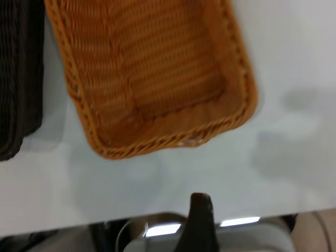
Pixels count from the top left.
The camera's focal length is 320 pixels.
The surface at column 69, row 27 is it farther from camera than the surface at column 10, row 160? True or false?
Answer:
false
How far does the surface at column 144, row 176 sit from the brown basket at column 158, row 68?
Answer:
Best guess: 6in.
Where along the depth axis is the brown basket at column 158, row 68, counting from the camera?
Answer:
Estimated at 17in.
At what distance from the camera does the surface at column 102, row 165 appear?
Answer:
Looks like 19in.
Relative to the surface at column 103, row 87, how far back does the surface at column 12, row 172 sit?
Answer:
The surface at column 12, row 172 sits 5in further back.
